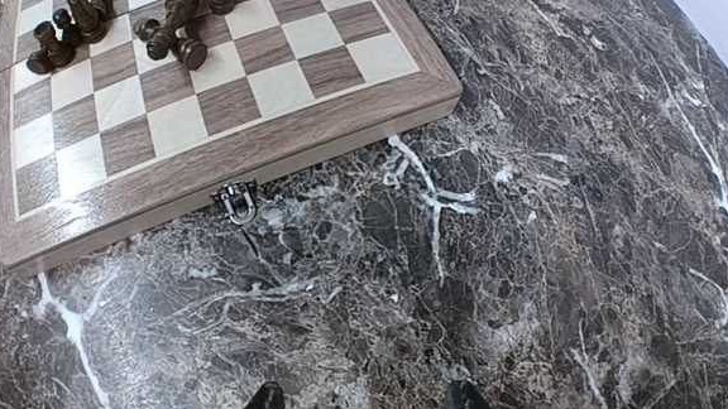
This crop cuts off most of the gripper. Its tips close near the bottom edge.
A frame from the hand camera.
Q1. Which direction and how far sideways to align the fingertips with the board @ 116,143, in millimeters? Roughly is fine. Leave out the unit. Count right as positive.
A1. -138

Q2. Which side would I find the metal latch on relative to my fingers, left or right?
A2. left

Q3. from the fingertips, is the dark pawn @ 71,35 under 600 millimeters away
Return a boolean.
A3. True

